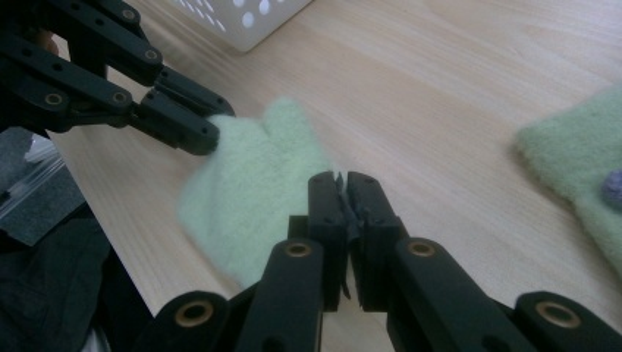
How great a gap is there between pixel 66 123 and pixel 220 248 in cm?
8.0

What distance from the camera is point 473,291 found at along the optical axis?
0.184 feet

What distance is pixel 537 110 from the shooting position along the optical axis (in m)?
0.16

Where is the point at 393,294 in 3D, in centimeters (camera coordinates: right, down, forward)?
(1.9, 2.7, 7.2)

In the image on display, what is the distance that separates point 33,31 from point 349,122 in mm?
156

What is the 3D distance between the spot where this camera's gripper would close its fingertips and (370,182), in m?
0.02

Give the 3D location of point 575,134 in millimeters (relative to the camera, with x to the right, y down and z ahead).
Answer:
(119, -19, 142)

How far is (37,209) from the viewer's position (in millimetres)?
1093

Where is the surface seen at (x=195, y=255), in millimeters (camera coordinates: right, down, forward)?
(-60, 42, 166)

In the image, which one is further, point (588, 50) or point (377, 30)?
point (377, 30)

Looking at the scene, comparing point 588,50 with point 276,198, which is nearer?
point 276,198

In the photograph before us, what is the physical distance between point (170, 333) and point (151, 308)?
130mm

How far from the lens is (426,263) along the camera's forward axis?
0.211 ft

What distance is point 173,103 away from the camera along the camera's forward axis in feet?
0.48

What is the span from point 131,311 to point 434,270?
0.25 meters

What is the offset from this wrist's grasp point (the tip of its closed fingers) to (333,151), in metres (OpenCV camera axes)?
(0.004, -0.020, 0.064)

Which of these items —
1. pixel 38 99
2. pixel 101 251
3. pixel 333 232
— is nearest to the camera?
pixel 333 232

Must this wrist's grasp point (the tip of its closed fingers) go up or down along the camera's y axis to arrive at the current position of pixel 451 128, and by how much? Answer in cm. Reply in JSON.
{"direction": "up", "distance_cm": 3.1}

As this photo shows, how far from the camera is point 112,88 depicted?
13.6cm

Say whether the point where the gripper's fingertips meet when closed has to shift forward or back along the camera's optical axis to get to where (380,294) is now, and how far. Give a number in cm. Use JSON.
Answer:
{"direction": "back", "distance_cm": 3.6}

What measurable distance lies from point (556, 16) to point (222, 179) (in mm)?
210

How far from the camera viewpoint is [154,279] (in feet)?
0.54

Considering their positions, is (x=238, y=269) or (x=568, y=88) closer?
(x=238, y=269)

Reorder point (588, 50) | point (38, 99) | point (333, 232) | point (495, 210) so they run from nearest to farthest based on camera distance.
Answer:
point (333, 232) → point (38, 99) → point (495, 210) → point (588, 50)

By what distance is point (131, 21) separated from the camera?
15.4cm

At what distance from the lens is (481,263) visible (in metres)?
0.13

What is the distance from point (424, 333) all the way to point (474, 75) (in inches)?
6.58
